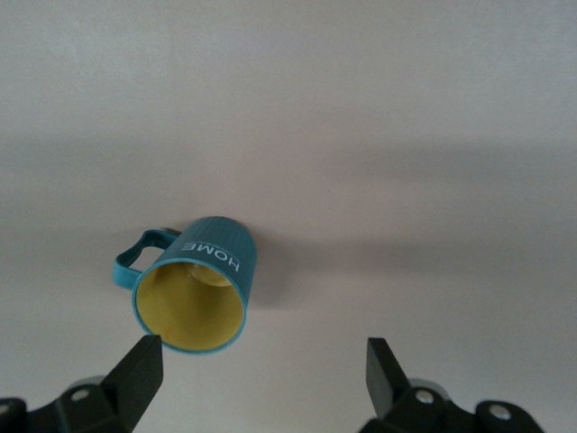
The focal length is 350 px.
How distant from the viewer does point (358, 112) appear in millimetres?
289

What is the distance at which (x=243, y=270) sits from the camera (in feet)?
0.898

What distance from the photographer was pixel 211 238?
276 mm

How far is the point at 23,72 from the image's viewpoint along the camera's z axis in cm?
28.6

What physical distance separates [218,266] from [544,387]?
15.28 inches

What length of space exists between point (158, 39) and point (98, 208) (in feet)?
0.530

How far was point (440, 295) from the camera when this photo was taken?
345mm

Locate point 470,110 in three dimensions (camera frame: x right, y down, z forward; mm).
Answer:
(148, -88, 285)

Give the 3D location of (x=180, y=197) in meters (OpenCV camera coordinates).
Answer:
(-0.101, -0.019, 0.320)

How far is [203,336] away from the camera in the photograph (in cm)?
28.2

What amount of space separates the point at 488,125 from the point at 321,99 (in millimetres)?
141

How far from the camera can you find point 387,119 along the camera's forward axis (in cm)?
29.0

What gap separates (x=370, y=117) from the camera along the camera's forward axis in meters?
0.290

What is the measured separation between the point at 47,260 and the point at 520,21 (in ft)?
1.533

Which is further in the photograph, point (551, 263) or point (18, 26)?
point (551, 263)

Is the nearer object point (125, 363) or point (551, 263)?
point (125, 363)

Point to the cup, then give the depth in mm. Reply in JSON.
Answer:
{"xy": [204, 283], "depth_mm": 348}

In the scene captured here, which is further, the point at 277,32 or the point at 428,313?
the point at 428,313
